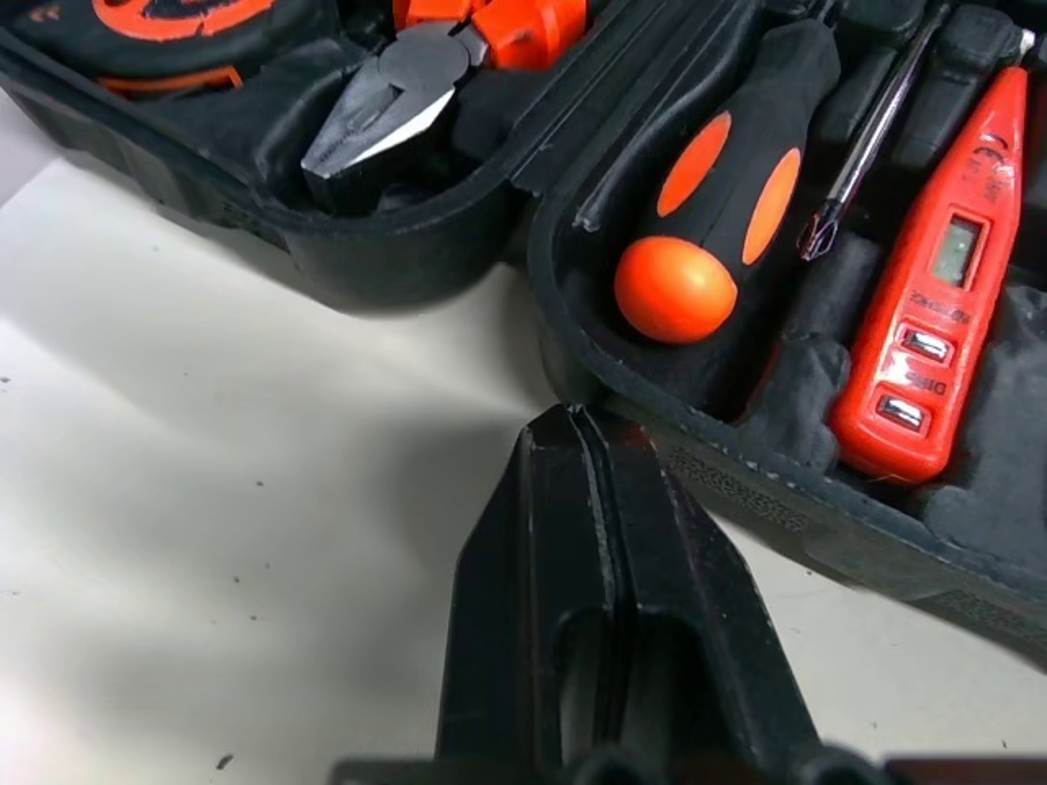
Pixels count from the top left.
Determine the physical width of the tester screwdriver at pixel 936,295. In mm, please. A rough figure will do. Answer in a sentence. It measures about 18 mm.
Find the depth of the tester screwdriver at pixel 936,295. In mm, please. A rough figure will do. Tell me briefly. Somewhere near 105 mm.
